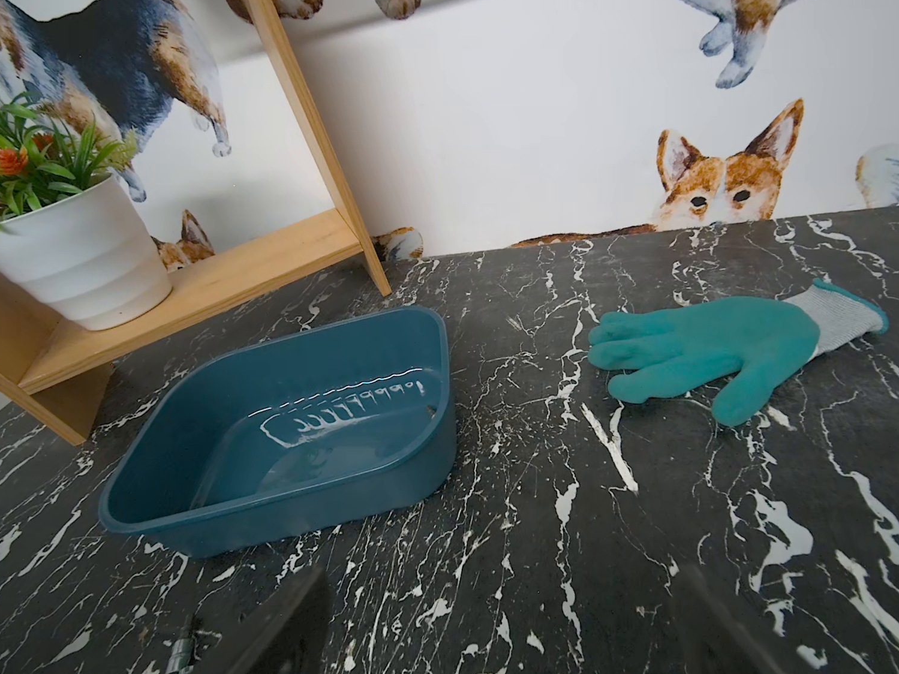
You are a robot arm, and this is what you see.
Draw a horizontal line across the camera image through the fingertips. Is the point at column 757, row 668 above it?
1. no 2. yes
1. no
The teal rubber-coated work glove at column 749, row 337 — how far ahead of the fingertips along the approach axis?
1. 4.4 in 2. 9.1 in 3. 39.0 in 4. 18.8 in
2. 9.1 in
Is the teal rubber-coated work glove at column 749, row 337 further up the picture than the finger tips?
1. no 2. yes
2. yes
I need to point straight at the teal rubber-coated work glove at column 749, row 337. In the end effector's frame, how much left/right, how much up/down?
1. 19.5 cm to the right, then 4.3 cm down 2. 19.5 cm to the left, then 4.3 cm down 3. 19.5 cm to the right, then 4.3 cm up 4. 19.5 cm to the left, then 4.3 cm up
1. 19.5 cm to the right, then 4.3 cm down
